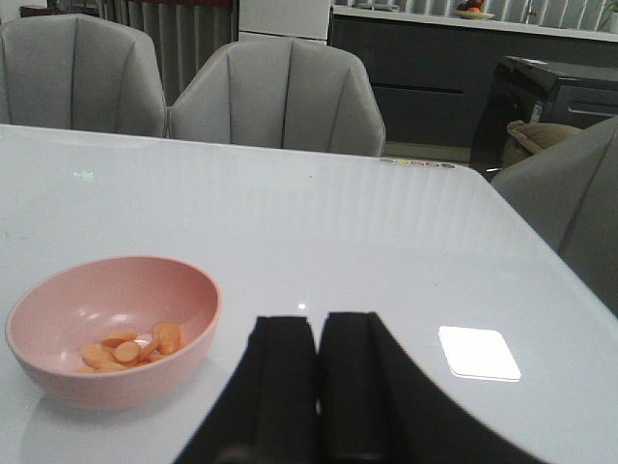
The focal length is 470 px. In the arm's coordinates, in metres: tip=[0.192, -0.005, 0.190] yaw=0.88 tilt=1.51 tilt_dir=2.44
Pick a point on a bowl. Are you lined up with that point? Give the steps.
Bowl: pixel (123, 294)
Going straight down, the gripper lands at: (318, 351)
Offset right in the image ≈ -0.140 m
Offset up in the image ≈ 0.221 m
Image right, in the arm's axes = (cos(yaw), sin(yaw)) = (cos(0.88), sin(0.88)) = (0.637, 0.771)
Image up, in the arm's axes = (-sin(yaw), cos(yaw)) = (-0.771, 0.637)
Move = offset right × image right + offset up × image up = -0.140 × (0.637, 0.771) + 0.221 × (-0.771, 0.637) = (-0.260, 0.033) m
Target = tip + move = (0.192, -0.005) + (-0.260, 0.033) = (-0.068, 0.028) m
Length of the move = √((-0.260)² + 0.033²) = 0.262 m
Lined up (within 0.02 m)? 0.262 ≥ 0.02, so no
